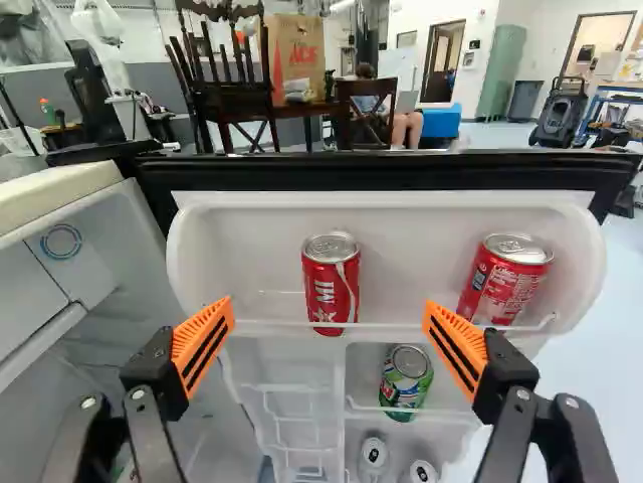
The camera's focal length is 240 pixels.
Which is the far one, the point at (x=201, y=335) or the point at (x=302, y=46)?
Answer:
the point at (x=302, y=46)
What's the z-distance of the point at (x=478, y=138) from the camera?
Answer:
4321 mm
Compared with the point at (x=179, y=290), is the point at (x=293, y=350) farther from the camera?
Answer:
yes
